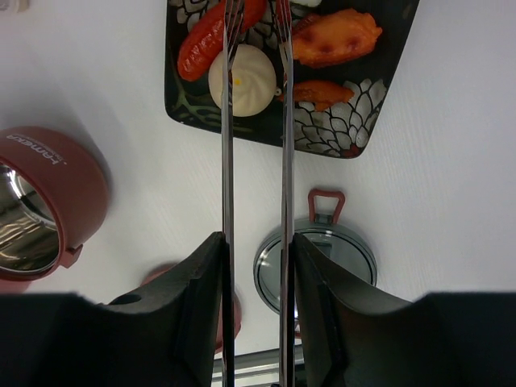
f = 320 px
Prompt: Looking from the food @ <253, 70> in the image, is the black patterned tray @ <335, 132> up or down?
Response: Down.

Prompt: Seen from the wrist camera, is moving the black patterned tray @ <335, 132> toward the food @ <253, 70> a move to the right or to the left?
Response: Left.

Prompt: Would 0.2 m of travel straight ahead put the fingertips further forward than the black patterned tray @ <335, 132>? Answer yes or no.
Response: Yes.

